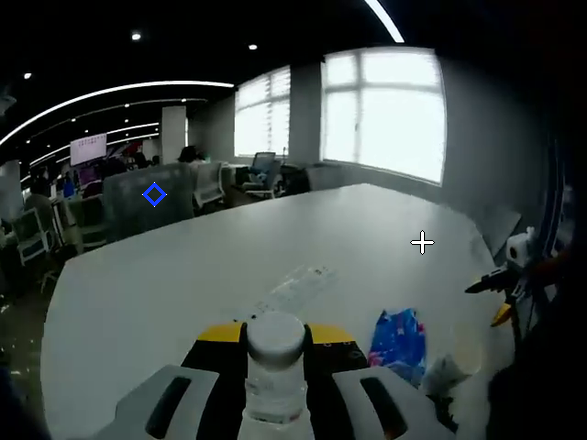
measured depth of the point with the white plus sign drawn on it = 52.0 cm.
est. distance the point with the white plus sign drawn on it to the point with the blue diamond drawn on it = 106.7 cm.
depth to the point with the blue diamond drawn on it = 71.7 cm.
